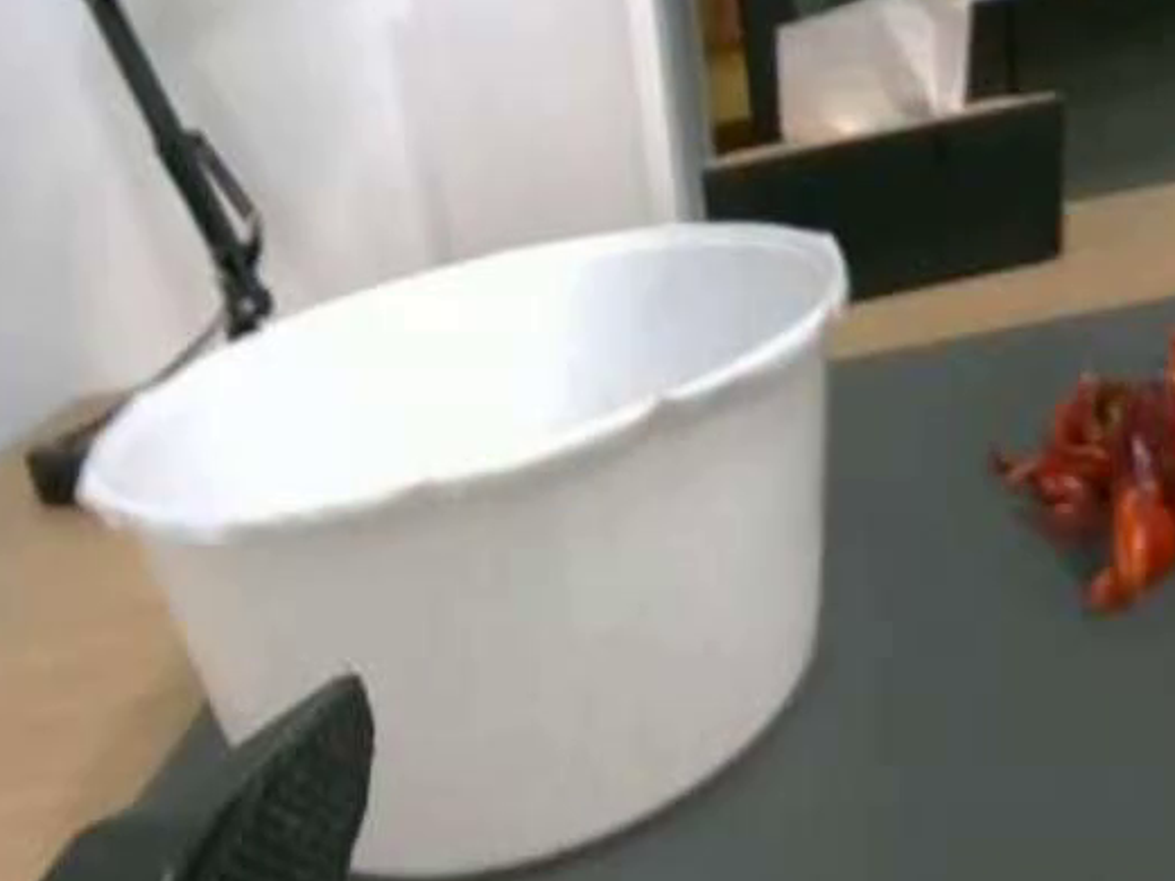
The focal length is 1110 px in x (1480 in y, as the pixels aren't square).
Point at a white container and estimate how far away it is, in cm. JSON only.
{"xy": [462, 502], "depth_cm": 28.8}
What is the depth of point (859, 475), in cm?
50.1
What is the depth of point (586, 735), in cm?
32.4
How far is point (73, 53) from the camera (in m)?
0.875
